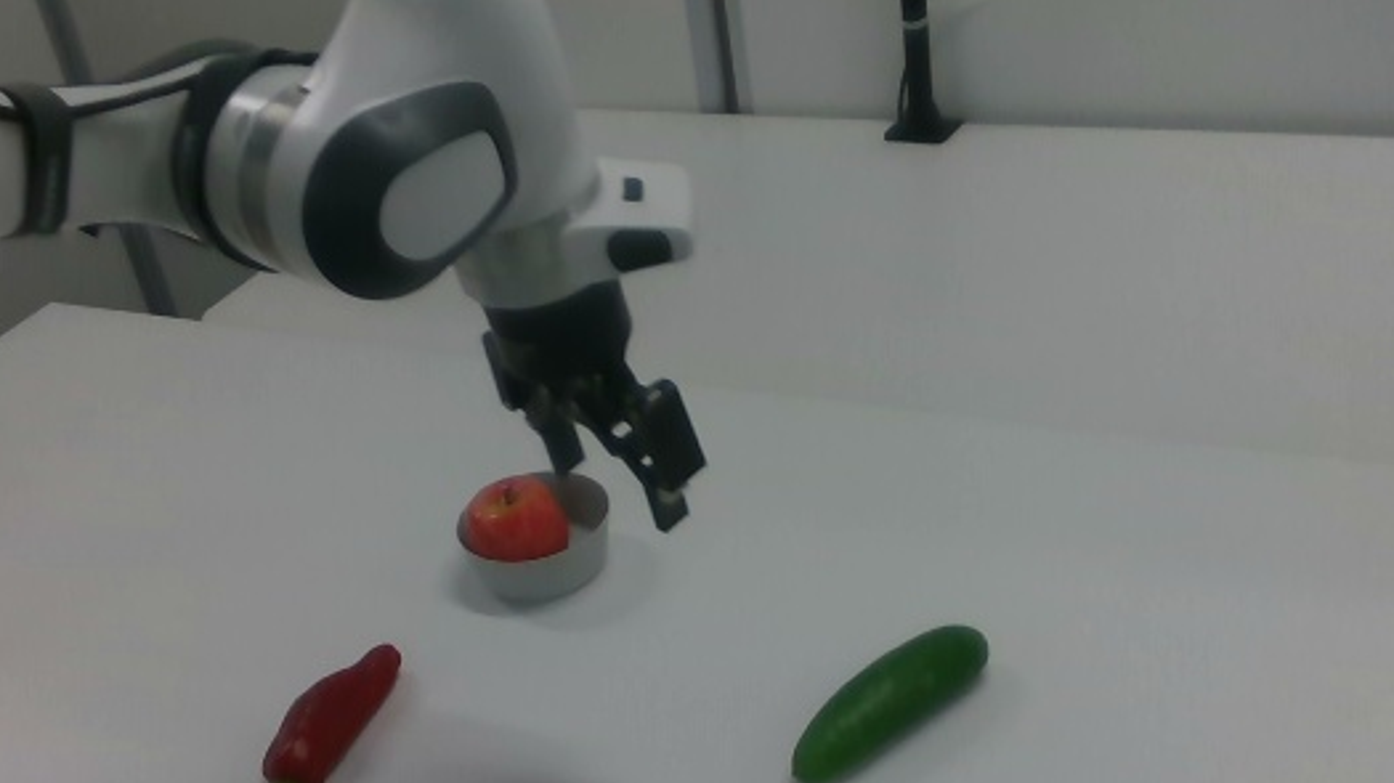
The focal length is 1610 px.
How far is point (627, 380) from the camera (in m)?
0.869
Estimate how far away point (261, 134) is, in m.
0.706
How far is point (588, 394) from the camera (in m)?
0.877
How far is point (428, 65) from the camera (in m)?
0.710
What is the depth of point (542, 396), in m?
0.901
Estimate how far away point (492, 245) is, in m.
0.790
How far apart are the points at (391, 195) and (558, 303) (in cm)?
15.4
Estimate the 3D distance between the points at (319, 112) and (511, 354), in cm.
19.5
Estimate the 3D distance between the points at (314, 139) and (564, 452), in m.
0.325
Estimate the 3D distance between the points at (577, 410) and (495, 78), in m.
0.208
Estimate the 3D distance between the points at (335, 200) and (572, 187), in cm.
13.9
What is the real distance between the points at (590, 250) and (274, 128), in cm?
16.9
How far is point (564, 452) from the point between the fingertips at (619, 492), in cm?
4.5
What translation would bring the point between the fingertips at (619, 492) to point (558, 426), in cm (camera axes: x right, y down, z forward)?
-3.7, -3.9, 0.7
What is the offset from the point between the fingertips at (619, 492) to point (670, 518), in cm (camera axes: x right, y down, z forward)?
3.1, 1.4, -4.5
